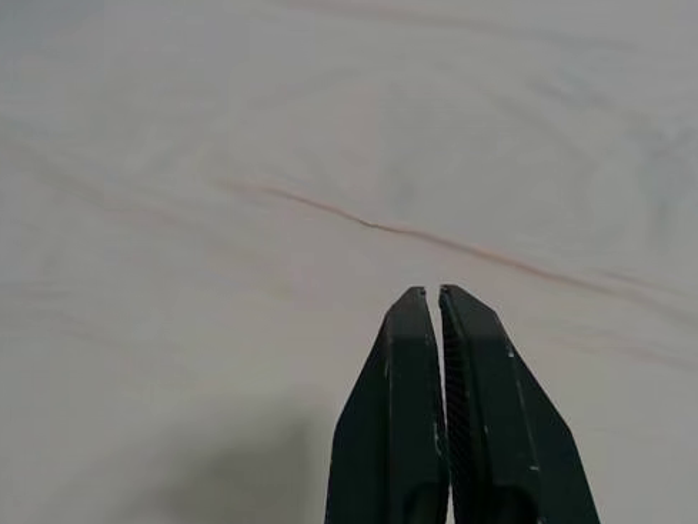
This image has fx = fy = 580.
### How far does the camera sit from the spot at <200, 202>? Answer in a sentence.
Measured from the camera, the spot at <200, 202> is 16.4 inches away.

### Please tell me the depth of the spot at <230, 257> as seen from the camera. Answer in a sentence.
Along the camera's viewing axis, the spot at <230, 257> is 15.5 inches out.

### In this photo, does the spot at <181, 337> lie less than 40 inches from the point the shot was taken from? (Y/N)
Y

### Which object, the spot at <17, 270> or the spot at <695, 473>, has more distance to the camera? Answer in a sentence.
Comparing the spot at <17, 270> with the spot at <695, 473>, the object at greater depth is the spot at <17, 270>.

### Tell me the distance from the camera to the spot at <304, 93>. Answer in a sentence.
The scene depth at the spot at <304, 93> is 18.8 inches.

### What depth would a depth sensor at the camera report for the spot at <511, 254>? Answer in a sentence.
The distance between the camera and the spot at <511, 254> comes out to 15.6 inches.

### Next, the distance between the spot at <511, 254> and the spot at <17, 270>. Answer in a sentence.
The Euclidean distance from the spot at <511, 254> to the spot at <17, 270> measures 12.7 inches.

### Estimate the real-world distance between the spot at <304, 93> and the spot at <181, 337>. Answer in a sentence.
Between the spot at <304, 93> and the spot at <181, 337>, the distance is 8.9 inches.

